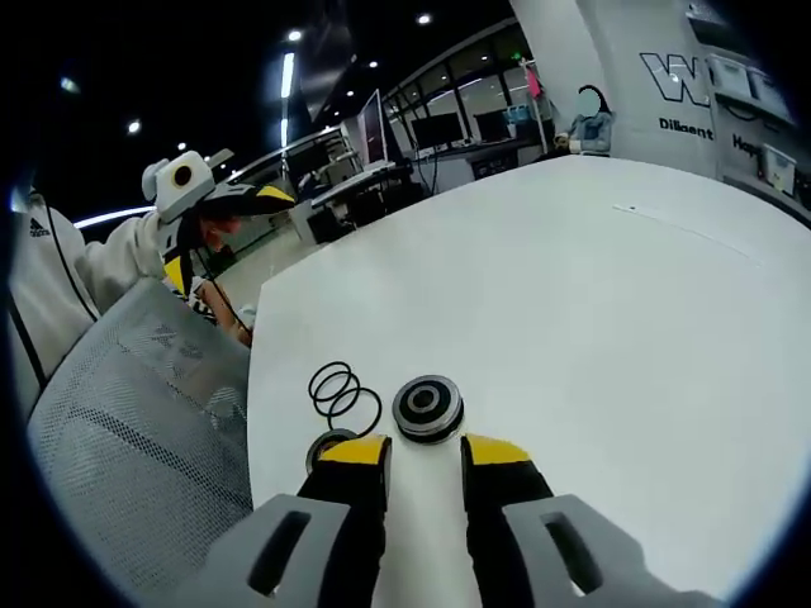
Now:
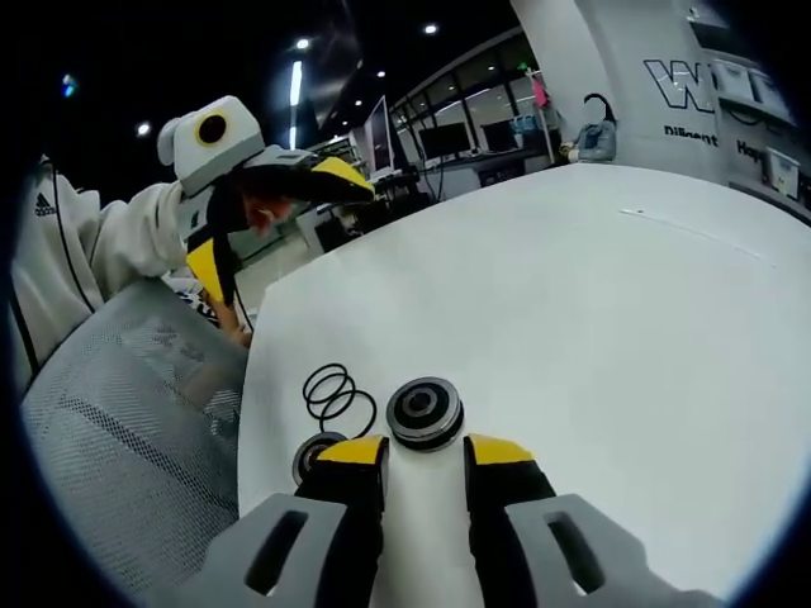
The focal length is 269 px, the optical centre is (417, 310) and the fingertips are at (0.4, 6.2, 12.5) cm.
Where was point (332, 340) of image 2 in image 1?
[333, 337]
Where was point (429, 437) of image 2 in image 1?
[433, 431]
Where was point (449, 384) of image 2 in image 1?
[450, 381]
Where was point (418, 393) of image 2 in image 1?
[422, 390]
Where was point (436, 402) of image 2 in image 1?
[439, 399]
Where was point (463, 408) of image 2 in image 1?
[463, 404]
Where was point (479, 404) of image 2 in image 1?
[478, 400]
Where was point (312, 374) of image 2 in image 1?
[316, 372]
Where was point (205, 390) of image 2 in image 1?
[207, 388]
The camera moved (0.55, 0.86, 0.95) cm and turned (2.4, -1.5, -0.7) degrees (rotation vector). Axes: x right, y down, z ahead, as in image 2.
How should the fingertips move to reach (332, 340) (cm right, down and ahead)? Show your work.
Match in image 1: (333, 337)
Lens distortion: small
With the camera's turn undone = (333, 337) rotated by (-2.4, 1.5, 0.7) degrees = (340, 347)
Disparity in x = 340 - 332 = 8 px, too small to triangulate
Depth by eye ≈ 25.9 cm
Right of the camera ≈ -8.5 cm
Down from the camera ≈ 2.9 cm
From the fingertips = (right, down, depth) - fingertips = (-8.5, 2.9, 25.9) - (0.4, 6.2, 12.5) = (-8.9, -3.3, 13.4) cm
Would closing now pinch that exact spot? no
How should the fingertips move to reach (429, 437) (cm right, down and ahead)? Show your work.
Match in image 1: (433, 431)
Lens distortion: small
With the camera's turn undone = (433, 431) rotated by (-2.4, 1.5, 0.7) degrees = (439, 445)
Disparity in x = 439 - 429 = 10 px
Pixels from centre = 439 - 417 = 22 px
Depth = (focal length * move right - pixels from centre * move ahead) / disparity = (269 * 0.55 - 22 * 0.95) / 10 = (147.95 - 20.9) / 10 = 127.05 / 10 = 12.7 cm
Right of the camera ≈ 0.6 cm
Down from the camera ≈ 6.5 cm
From the fingertips = (right, down, depth) - fingertips = (0.6, 6.5, 12.7) - (0.4, 6.2, 12.5) = (0.2, 0.3, 0.2) cm
Would closing now pinch that exact spot? yes
